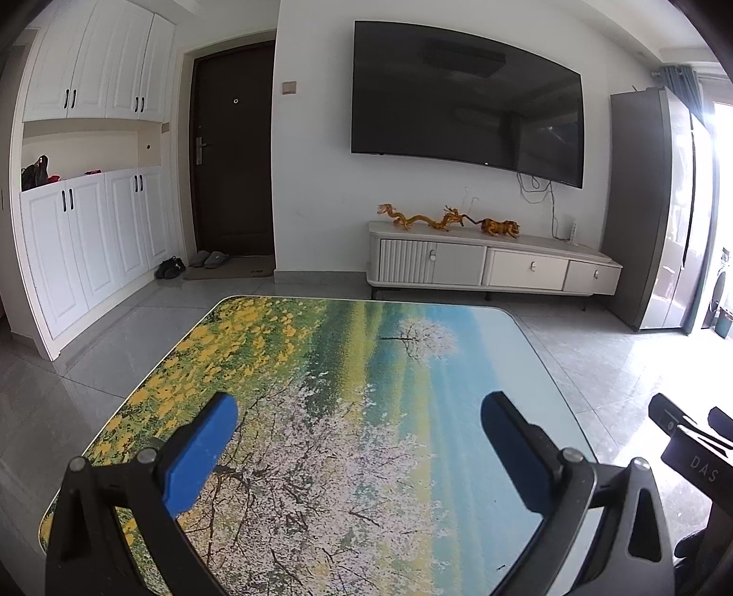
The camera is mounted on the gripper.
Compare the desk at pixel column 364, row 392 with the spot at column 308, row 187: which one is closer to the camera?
The desk at pixel column 364, row 392
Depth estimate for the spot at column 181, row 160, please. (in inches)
Approximately 76.0 in
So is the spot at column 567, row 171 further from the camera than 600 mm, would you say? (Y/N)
Y
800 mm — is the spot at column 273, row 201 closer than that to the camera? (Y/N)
N
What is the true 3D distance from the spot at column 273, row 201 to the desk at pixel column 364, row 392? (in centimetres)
Approximately 161.6 cm
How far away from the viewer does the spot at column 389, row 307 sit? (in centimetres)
Approximately 54.2 cm
